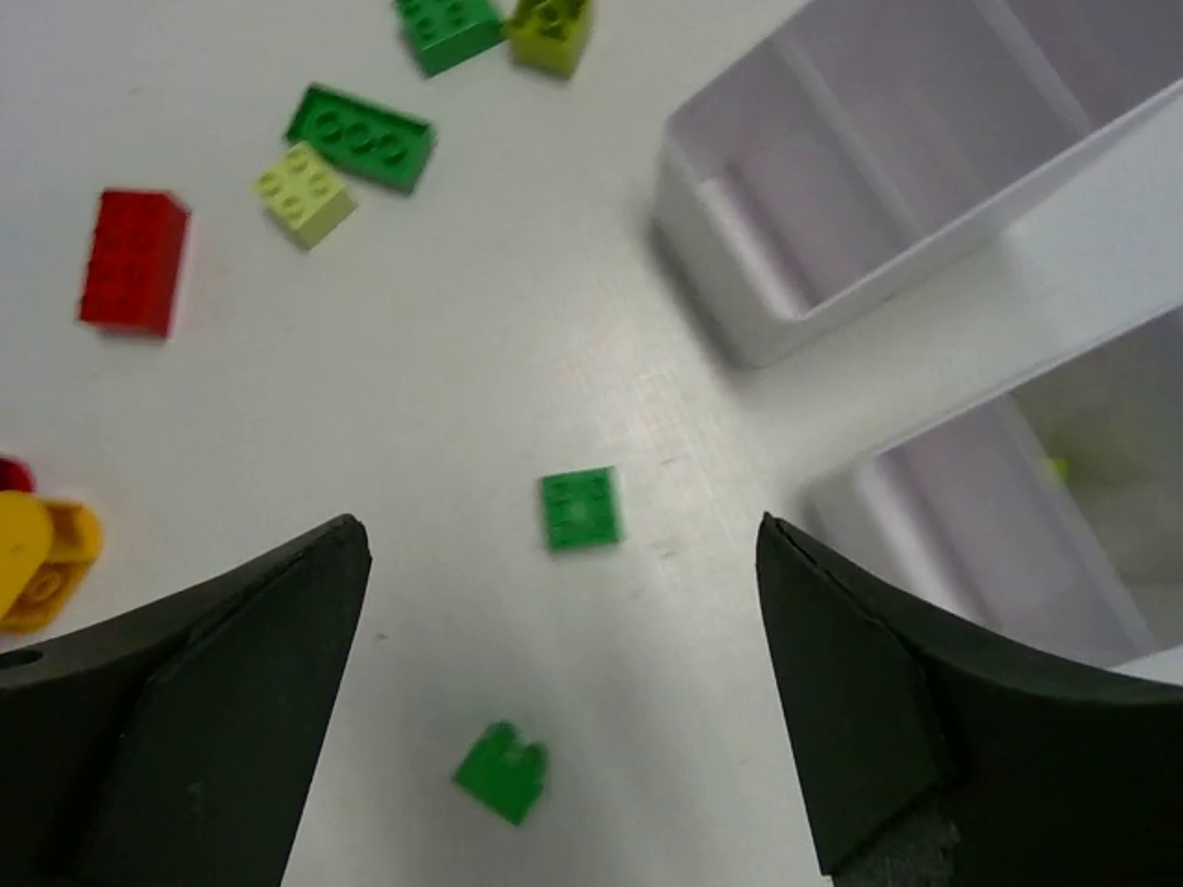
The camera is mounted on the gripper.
Suppose a tracker confused the two and placed the small green four-stud brick located at <577, 499> at the lime brick located at <302, 193>'s location. In the image, is its error toward the right or left?
Left.
In a 1x2 grid whose cells are indexed by decreasing x, which cell contains the lime brick located at <302, 193>, column 1 or column 0?
Column 1.
Calling sorted(objects, key=lambda o: o.y) on pixel coordinates with y pointing down, which is last, the small green four-stud brick located at <577, 499> or the lime brick located at <302, 193>?
The small green four-stud brick.
